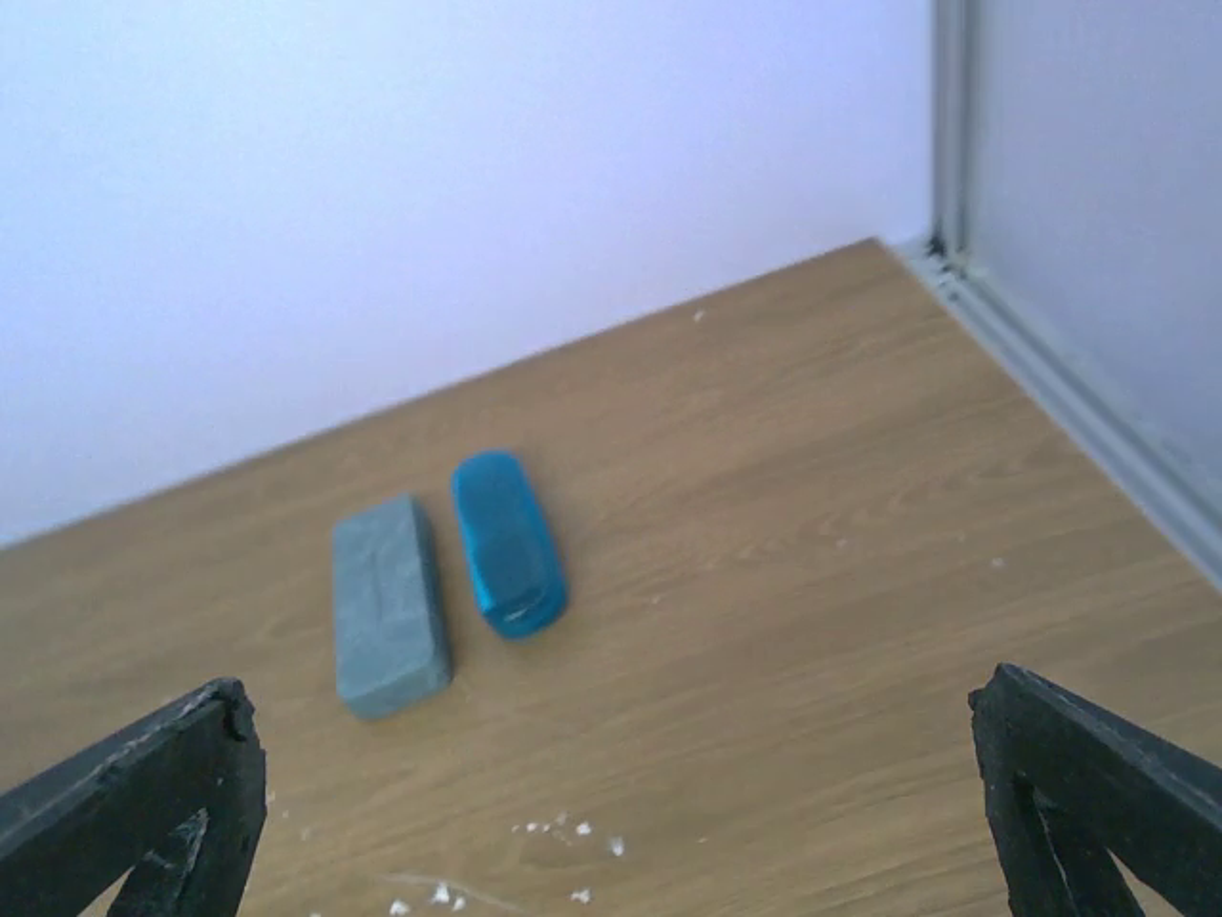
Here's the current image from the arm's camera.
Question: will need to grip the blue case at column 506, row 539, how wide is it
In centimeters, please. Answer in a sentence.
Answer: The estimated width of the blue case at column 506, row 539 is 5.6 centimeters.

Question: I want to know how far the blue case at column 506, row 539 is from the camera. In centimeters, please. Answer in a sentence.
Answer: The blue case at column 506, row 539 is at a depth of 49.0 centimeters.

